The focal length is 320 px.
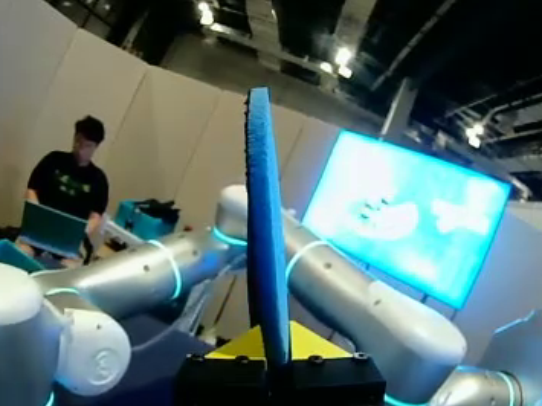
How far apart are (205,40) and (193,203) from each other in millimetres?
5389

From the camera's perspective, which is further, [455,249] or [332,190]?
[332,190]

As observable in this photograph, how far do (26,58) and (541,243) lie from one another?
4108 mm

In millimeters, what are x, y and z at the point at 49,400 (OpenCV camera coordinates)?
(-202, 179, 199)

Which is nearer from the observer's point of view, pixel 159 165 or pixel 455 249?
pixel 455 249

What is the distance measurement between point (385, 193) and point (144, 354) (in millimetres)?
1377

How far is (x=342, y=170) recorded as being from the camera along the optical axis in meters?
1.821

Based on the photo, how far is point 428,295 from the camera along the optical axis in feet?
4.673

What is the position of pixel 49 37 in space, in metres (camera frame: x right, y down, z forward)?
(-1.655, -1.216, 1.743)

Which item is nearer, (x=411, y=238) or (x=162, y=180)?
(x=411, y=238)

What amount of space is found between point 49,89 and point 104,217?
118.4cm

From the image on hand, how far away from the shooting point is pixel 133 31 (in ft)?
16.700

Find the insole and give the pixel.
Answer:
[264,269]

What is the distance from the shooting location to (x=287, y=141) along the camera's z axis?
229.9cm

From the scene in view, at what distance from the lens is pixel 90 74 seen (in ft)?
7.360

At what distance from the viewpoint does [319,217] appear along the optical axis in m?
1.876

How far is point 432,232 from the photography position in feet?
4.783

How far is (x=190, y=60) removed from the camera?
6474 mm
